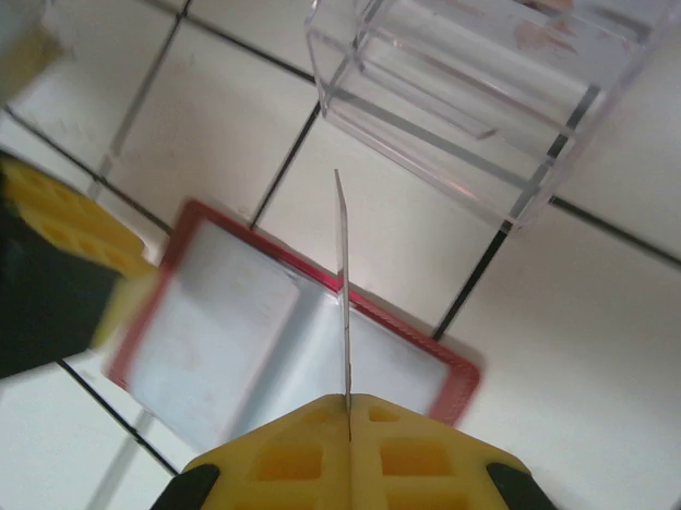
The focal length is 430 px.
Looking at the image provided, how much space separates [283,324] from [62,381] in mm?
148

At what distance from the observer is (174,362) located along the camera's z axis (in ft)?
0.66

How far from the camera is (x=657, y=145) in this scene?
15.6 cm

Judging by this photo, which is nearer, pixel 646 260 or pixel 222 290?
pixel 646 260

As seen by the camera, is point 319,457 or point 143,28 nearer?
point 319,457

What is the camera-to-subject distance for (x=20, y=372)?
0.14 metres

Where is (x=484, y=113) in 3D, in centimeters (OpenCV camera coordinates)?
(5.9, -5.8, 17.6)

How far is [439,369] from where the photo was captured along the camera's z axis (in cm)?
17.4

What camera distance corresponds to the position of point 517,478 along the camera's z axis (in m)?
0.06

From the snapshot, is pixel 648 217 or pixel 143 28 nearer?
pixel 648 217

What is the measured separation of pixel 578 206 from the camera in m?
0.16

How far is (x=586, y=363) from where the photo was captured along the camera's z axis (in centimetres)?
15.8

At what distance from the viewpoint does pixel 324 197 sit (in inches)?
7.73

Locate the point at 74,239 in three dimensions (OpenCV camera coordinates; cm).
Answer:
(-9.2, -0.5, 14.9)

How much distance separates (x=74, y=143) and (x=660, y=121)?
0.29 meters

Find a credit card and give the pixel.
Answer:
[343, 289]

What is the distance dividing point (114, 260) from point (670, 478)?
21.6cm

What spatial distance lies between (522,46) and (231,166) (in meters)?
0.14
